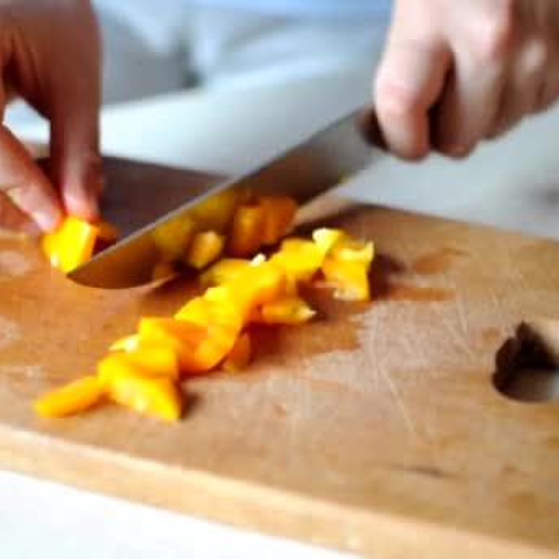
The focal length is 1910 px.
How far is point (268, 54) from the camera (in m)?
1.194
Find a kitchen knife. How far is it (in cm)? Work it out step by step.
Location: (223, 198)
Endpoints: (76, 280), (376, 129)
Apparent size = sqrt((376 - 76)^2 + (280 - 129)^2) = 336 px
True size ≈ 16.3 cm
Depth = focal length * true size / apparent size = 1910 * 16.3 / 336 = 92.7 cm
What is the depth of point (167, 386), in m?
0.799
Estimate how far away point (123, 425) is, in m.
0.793
